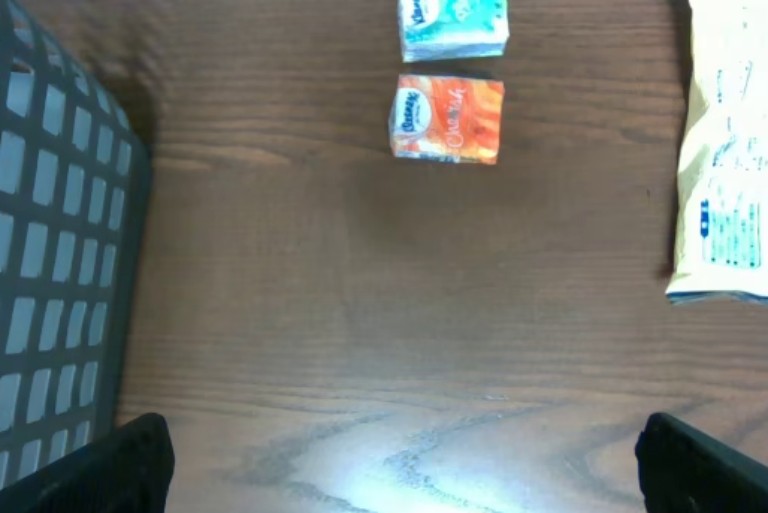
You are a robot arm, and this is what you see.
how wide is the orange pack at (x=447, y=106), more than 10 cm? no
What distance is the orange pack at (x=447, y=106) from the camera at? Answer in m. Close to 0.329 m.
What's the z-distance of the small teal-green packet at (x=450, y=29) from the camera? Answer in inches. The camera is 13.1 in from the small teal-green packet at (x=450, y=29).
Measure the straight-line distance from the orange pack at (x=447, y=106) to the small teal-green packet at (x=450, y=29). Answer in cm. 5.6 cm or so.
